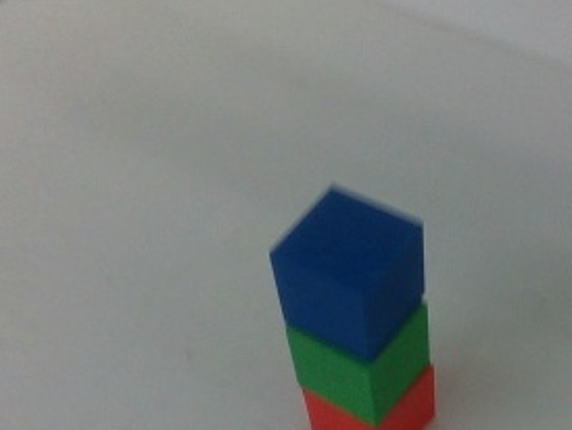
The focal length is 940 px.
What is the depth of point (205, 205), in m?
0.630
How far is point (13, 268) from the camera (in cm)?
60.5
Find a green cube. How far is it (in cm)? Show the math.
Pixel: (362, 387)
Edges: (299, 381), (429, 359)
Apparent size = √((429 - 299)² + (381 - 359)²) = 132 px
Actual size ≈ 6.8 cm
Depth = focal length × actual size / apparent size = 940 × 6.8 / 132 = 48.4 cm
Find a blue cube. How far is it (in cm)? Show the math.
Pixel: (347, 257)
Edges: (282, 240), (418, 304)
Apparent size = √((418 - 282)² + (304 - 240)²) = 150 px
Actual size ≈ 7.0 cm
Depth = focal length × actual size / apparent size = 940 × 7.0 / 150 = 43.9 cm
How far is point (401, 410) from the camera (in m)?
0.494
